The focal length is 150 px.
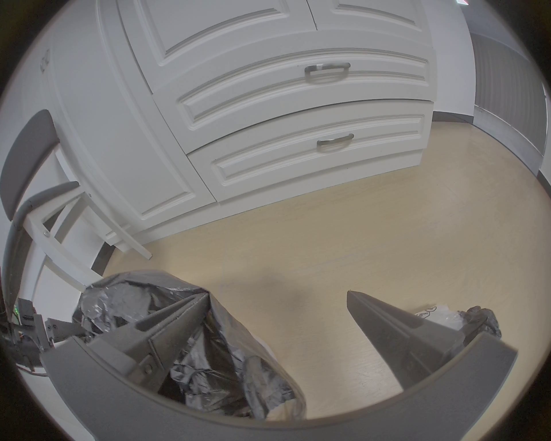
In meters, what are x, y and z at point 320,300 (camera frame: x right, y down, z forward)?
(0.092, 0.163, 0.276)

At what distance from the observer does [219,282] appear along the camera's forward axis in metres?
0.370

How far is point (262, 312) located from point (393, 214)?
1.378 feet

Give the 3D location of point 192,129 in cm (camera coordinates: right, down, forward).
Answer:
(-20.5, -22.5, 30.4)

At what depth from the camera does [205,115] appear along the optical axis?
286mm

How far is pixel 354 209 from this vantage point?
0.402 metres

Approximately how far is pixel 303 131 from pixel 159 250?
2.321 feet

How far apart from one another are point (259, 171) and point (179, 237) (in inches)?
17.30

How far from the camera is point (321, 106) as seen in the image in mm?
297

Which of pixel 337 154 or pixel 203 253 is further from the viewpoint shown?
pixel 203 253

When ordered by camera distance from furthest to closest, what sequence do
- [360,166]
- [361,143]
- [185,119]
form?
1. [360,166]
2. [361,143]
3. [185,119]

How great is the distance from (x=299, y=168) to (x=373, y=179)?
27.8 centimetres

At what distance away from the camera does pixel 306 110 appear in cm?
30.4

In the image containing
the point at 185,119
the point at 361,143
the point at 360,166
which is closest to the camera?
the point at 185,119

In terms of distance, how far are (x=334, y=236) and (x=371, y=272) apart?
0.126m

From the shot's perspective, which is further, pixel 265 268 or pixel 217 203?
pixel 217 203

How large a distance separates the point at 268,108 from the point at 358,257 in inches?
15.75

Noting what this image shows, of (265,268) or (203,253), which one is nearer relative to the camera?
(265,268)

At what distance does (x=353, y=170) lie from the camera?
0.451 meters

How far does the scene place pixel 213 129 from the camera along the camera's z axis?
31.3cm

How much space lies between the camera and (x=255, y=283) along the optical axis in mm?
343

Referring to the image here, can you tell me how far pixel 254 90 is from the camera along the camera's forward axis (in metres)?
0.262

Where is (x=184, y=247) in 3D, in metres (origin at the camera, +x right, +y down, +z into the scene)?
(-0.348, 0.100, 0.509)
